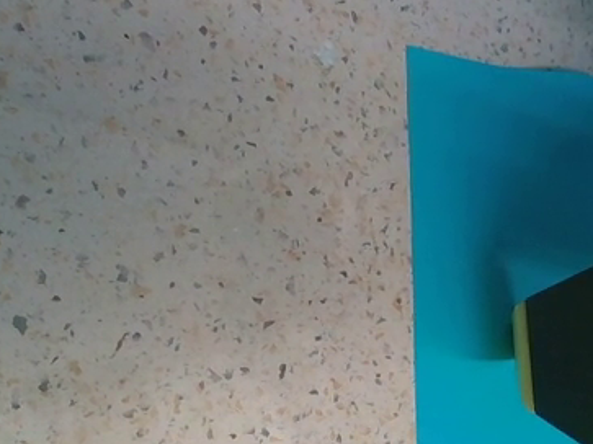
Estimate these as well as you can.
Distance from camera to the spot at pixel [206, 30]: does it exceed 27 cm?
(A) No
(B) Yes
(A) No
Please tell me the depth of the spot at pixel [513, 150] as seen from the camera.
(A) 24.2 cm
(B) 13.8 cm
(A) 24.2 cm
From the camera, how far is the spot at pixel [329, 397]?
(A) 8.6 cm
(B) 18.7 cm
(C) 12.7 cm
(B) 18.7 cm
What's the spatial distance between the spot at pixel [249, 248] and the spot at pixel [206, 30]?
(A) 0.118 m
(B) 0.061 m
(B) 0.061 m
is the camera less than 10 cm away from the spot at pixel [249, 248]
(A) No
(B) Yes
(A) No
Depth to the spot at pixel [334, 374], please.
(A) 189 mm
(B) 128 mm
(A) 189 mm
